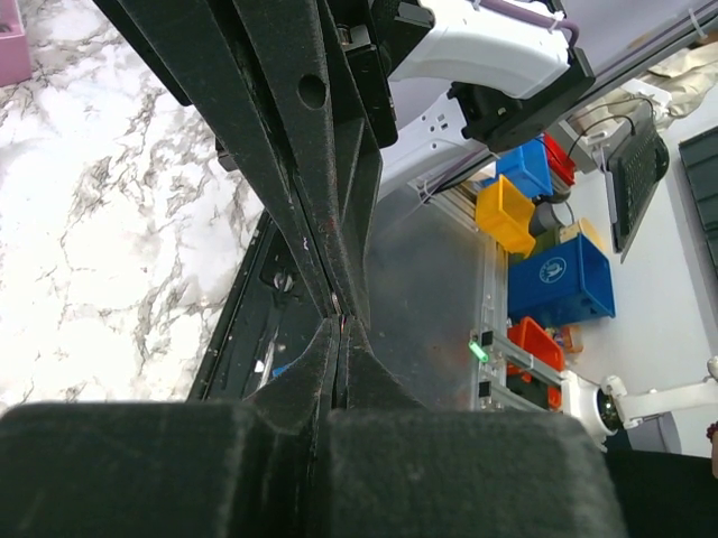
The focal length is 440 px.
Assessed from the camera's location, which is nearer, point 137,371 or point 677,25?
point 137,371

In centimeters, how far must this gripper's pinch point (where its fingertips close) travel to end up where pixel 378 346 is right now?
59.9

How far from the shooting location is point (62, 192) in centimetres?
50.6

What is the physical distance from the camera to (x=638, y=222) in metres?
0.770

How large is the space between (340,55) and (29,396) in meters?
0.470

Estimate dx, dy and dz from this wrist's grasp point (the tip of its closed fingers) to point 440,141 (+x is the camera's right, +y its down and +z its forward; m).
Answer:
(0.093, -0.165, 0.334)

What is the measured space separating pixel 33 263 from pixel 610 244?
8.908ft

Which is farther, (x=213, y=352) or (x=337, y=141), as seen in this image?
(x=213, y=352)

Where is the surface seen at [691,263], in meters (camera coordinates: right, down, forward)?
(1.611, -0.051, 2.123)

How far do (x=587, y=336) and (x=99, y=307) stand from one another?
243.2 centimetres

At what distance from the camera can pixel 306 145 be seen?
0.133 meters

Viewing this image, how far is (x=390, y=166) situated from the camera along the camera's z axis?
52.5 centimetres

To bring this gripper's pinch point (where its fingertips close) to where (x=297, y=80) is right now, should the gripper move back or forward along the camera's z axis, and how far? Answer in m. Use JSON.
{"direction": "back", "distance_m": 0.024}

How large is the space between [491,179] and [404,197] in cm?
30.4

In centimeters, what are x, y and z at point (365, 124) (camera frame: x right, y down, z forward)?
(0.1, -5.9, 17.3)

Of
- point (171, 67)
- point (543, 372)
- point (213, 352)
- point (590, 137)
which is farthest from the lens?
point (543, 372)

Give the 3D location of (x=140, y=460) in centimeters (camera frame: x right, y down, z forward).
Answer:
(-1.6, 1.3, 3.1)

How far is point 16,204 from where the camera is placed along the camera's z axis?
0.474 m

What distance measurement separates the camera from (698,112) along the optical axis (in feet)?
7.925

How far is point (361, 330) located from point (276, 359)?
0.501 m

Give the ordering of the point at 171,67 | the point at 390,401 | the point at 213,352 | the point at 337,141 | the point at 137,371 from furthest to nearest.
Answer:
the point at 213,352 > the point at 137,371 > the point at 337,141 > the point at 171,67 > the point at 390,401

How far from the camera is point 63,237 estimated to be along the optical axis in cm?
49.2

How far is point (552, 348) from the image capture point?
1966mm

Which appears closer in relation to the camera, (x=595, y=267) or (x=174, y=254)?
(x=174, y=254)

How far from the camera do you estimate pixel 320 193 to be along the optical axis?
5.44 inches

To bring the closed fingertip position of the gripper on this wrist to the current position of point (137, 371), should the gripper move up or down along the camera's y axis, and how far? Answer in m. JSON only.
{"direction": "down", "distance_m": 0.092}

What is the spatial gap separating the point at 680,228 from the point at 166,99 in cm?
249.6
